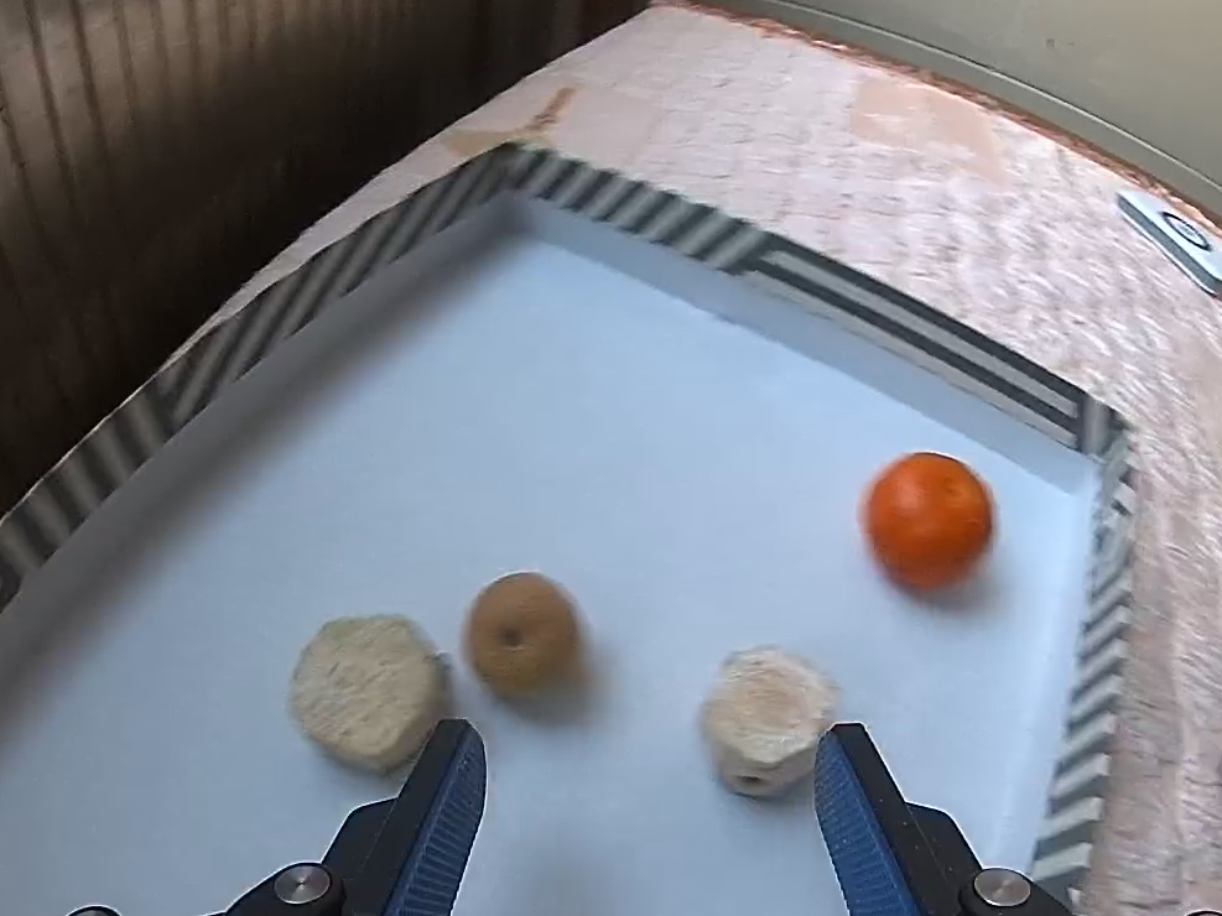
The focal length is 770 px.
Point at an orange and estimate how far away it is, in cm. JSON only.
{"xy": [927, 514], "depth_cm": 17.2}
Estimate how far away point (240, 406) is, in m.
0.176
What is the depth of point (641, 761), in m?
0.156
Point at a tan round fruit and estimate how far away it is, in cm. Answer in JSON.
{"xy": [521, 636], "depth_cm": 14.6}
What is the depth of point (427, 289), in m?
0.225
